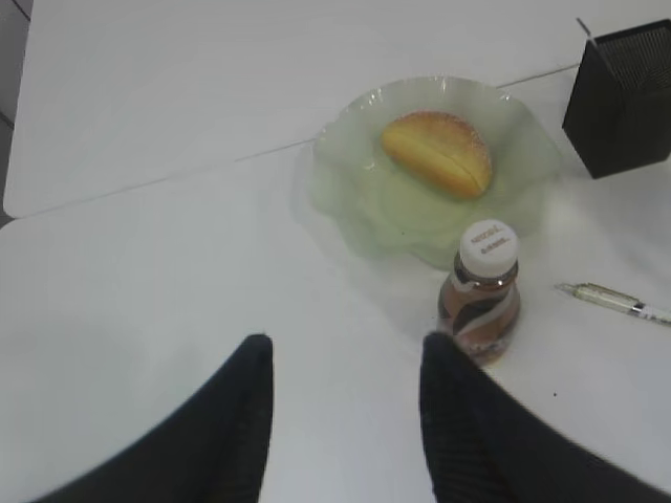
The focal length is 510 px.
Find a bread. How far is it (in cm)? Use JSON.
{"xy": [436, 146], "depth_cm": 46.3}
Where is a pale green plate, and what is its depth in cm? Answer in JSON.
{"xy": [385, 210], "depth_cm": 50.3}
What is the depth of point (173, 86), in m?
0.650
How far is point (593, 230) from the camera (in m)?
0.462
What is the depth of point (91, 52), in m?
0.711
